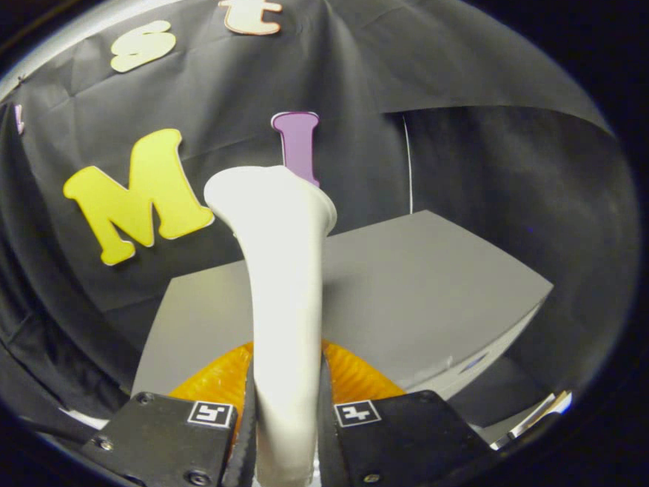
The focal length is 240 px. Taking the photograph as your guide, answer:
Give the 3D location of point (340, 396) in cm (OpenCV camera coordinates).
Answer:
(0.9, 7.2, 7.9)

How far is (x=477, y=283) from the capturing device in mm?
250

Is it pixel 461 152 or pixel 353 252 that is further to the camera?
pixel 461 152

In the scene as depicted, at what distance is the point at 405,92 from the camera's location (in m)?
0.445

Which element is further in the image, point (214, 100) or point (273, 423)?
point (214, 100)

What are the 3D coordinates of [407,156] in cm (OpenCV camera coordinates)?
(26.7, -30.7, 66.6)

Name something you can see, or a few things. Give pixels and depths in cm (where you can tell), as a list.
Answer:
- grey tabletop (432, 288): 26.1 cm
- white garment steamer (284, 288)

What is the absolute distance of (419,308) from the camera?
23.7 centimetres

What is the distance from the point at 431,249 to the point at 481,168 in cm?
29.2

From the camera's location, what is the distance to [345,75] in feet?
1.706

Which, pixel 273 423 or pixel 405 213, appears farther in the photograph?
pixel 405 213

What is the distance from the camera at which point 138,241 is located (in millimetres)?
473

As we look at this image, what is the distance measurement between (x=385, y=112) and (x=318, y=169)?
285 mm

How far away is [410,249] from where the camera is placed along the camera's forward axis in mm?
351

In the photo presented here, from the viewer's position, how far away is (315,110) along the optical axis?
558mm

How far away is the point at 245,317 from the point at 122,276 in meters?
0.507

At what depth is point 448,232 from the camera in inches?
14.99

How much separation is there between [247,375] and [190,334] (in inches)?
7.79
